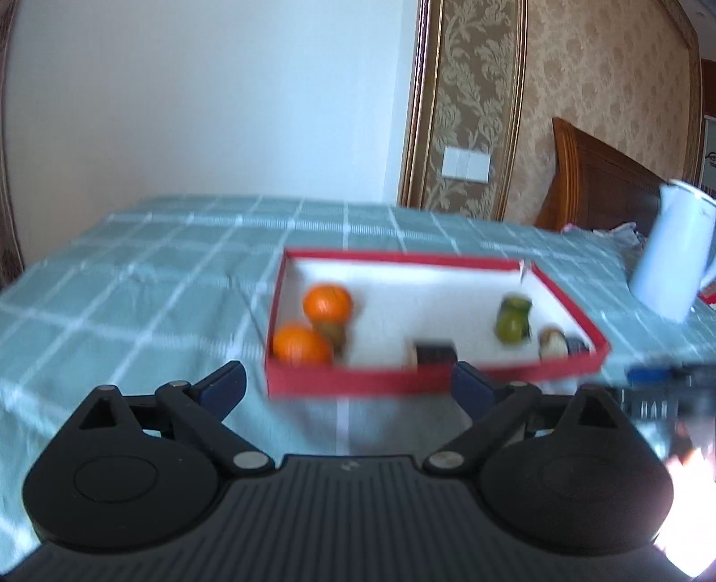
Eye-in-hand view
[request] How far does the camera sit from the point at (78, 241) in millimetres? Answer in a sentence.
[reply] In camera coordinates, the point at (78, 241) has a depth of 413 mm.
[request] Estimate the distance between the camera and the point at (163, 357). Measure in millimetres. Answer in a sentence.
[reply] The estimated depth of the point at (163, 357) from the camera is 235 mm.
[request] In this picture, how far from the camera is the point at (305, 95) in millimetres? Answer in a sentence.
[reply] The point at (305, 95) appears at a camera distance of 778 mm.
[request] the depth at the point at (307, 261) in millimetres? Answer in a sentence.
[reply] From where the picture was taken, the point at (307, 261) is about 366 mm away.
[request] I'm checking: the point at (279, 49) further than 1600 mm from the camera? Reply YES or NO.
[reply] NO.
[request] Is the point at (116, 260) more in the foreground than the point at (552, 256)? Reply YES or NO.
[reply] YES.
